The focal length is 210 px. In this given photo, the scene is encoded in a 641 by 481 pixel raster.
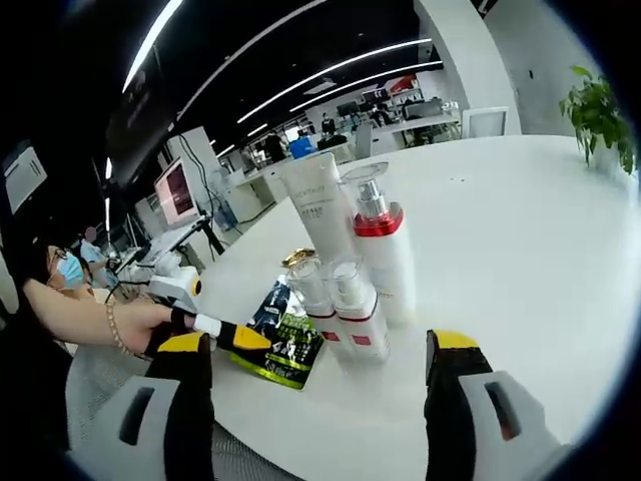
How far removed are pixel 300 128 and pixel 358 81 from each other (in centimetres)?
207.1

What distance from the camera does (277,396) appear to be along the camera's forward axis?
0.186 meters

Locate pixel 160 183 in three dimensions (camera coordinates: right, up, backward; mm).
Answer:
(-687, 253, -718)

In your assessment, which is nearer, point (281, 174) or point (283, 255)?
point (281, 174)

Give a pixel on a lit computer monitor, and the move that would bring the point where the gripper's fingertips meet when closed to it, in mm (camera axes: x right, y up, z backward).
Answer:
[174, 190], offset (-569, 254, -548)

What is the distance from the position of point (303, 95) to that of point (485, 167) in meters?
5.791

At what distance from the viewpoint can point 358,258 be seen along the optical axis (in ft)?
0.485

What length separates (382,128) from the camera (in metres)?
2.540

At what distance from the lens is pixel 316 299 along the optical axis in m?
0.156

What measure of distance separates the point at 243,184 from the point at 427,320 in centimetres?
388.4

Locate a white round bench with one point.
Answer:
(521,230)

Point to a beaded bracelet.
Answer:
(111, 323)

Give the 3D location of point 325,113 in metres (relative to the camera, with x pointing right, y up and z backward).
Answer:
(0.203, 3.478, -5.019)

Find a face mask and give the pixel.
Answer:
[70, 269]

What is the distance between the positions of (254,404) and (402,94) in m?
5.792

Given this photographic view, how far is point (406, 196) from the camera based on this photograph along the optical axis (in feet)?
1.561

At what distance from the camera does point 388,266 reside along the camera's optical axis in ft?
0.560

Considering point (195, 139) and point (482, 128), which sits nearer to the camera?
point (482, 128)

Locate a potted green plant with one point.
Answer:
(601,115)

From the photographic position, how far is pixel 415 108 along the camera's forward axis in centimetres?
289.5

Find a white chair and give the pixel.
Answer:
(486, 121)

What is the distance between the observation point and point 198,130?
3.809 metres
